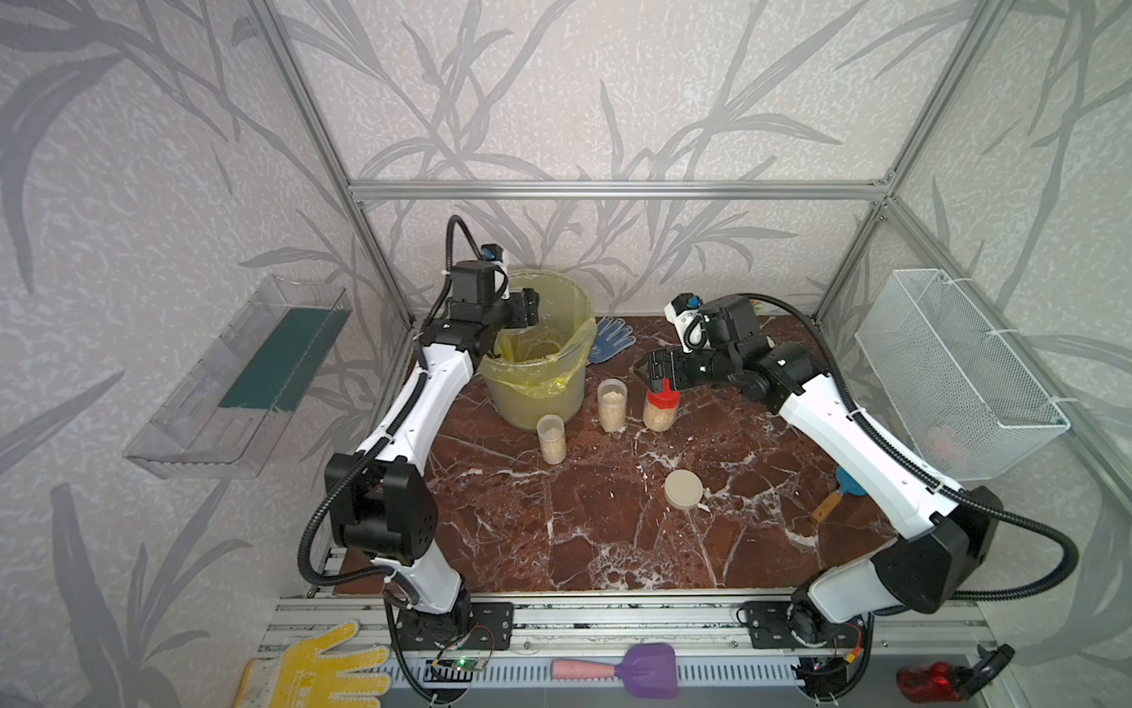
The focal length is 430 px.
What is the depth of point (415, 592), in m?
0.569
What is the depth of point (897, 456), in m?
0.453
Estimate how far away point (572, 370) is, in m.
0.838
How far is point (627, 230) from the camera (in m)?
1.067
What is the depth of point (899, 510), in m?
0.439
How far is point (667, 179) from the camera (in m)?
0.965
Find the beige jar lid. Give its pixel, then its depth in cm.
(683, 489), 89.6 cm
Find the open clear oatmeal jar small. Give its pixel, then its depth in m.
(552, 438), 0.874 m
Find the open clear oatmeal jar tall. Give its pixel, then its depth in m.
(612, 392), 0.979 m
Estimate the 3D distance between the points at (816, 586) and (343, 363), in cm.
101.4
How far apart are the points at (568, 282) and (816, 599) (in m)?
0.695
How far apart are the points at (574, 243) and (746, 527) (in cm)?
75.6
